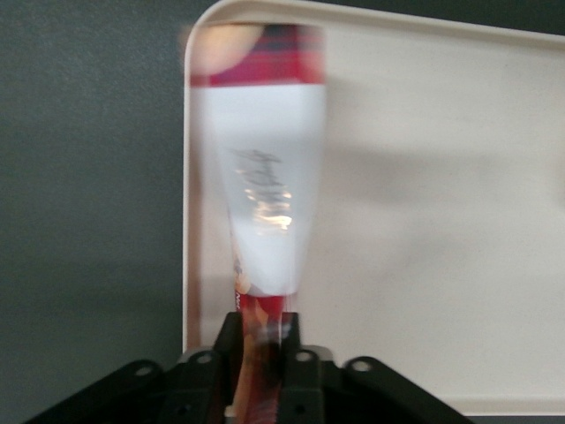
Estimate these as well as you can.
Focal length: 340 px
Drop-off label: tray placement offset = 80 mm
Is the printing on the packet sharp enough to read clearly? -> No, it's blurred.
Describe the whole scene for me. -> A black gripper at the bottom of the view is around a narrow red and white packet with shiny lettering. Behind the packet is a pale, shallow tray with rounded corners, which looks otherwise empty. The tray rests on a dark grey-green surface.
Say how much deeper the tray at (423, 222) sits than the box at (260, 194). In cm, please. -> roughly 9.2 cm
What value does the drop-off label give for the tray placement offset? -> 80 mm
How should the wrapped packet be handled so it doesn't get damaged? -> Grip it gently but firmly, so the thin wrapper isn't crushed or torn.
